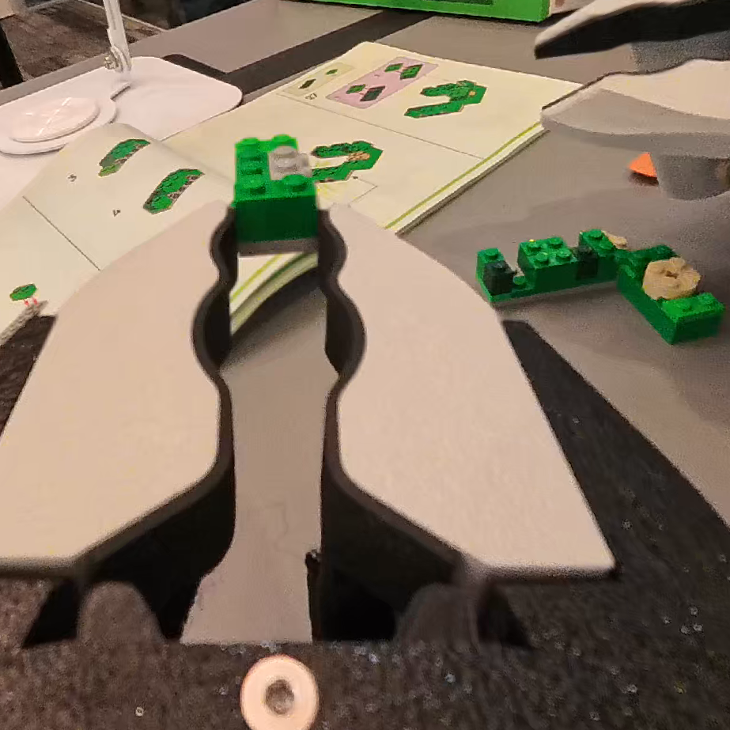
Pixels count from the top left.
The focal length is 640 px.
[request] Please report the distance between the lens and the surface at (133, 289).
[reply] Roughly 10 centimeters.
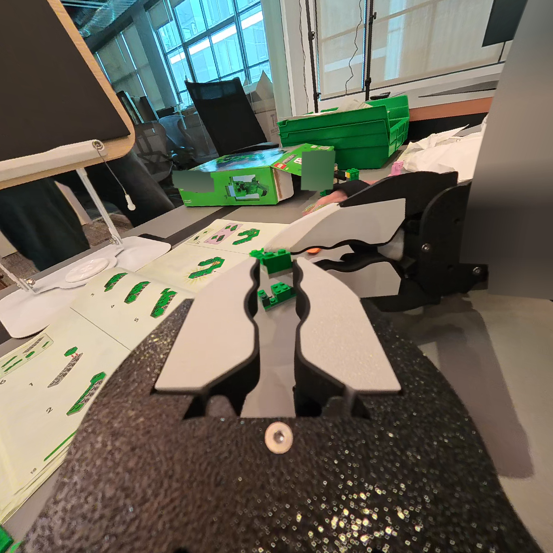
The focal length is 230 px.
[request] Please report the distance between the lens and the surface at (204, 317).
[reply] Roughly 9 centimeters.
